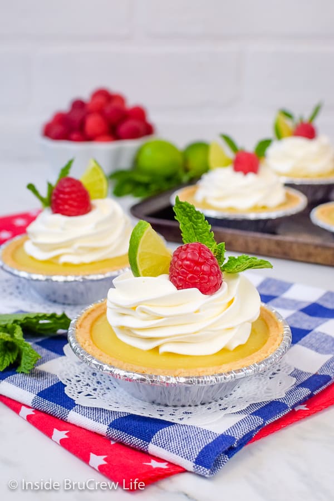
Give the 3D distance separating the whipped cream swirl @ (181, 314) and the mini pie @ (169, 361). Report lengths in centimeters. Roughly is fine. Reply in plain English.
Taking depth into account, the whipped cream swirl @ (181, 314) and the mini pie @ (169, 361) are 2 cm apart.
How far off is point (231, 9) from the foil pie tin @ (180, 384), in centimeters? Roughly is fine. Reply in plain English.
Taking depth into account, the foil pie tin @ (180, 384) and point (231, 9) are 63 cm apart.
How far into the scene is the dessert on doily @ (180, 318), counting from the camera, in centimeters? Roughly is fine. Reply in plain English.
The estimated depth of the dessert on doily @ (180, 318) from the camera is 45 cm.
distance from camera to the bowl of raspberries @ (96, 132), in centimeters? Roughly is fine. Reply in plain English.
The z-distance from the camera to the bowl of raspberries @ (96, 132) is 85 cm.
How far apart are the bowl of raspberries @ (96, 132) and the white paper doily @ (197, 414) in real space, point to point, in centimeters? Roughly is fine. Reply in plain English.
The vector from the bowl of raspberries @ (96, 132) to the white paper doily @ (197, 414) has a length of 45 cm.
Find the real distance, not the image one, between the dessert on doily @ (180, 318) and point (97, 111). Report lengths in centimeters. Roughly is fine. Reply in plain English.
The distance from the dessert on doily @ (180, 318) to point (97, 111) is 45 cm.
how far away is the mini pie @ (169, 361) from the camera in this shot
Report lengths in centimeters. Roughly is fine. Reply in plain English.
The estimated depth of the mini pie @ (169, 361) from the camera is 45 cm.
